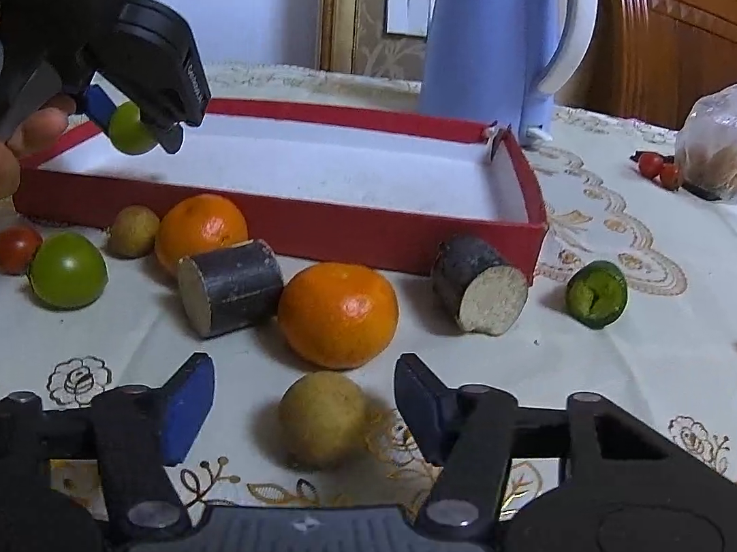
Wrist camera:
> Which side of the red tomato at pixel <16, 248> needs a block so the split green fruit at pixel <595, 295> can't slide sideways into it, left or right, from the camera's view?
right
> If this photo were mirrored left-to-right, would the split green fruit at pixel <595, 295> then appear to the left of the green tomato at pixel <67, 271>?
yes
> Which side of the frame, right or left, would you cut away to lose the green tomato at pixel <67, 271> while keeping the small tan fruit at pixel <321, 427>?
left
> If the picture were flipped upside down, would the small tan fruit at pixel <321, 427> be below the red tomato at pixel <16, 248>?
no
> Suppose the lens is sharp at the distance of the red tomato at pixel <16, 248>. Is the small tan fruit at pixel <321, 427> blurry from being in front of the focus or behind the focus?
in front of the focus
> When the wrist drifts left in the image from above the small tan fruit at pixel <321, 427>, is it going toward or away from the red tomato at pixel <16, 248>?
toward
